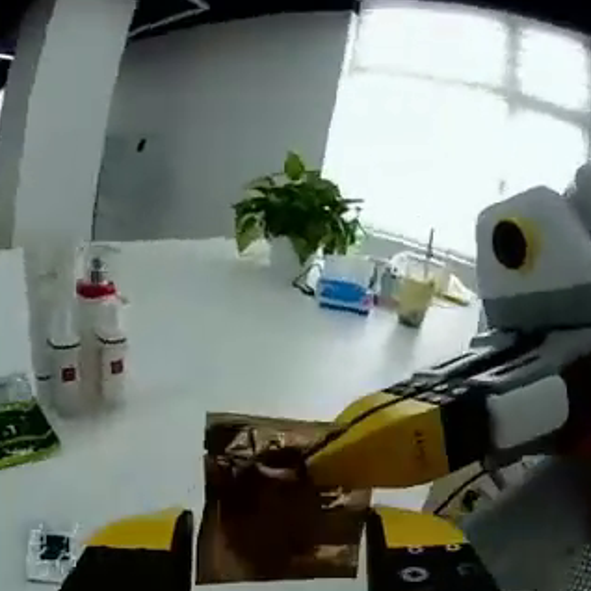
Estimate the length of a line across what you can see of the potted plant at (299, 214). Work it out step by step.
Actual span ~ 27.8 cm
Edges: (271, 253), (325, 180)
Span in the image = sqrt((325 - 271)**2 + (253 - 180)**2) = 91 px
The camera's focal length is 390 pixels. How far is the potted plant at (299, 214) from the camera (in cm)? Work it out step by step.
Depth = focal length * actual span / span in the image = 390 * 27.8 / 91 = 119.1 cm
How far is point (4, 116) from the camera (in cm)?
208.6
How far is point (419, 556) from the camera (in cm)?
7.8
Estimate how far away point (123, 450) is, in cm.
33.1
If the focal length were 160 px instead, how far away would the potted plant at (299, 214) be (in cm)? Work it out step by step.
Depth = focal length * actual span / span in the image = 160 * 27.8 / 91 = 48.9 cm
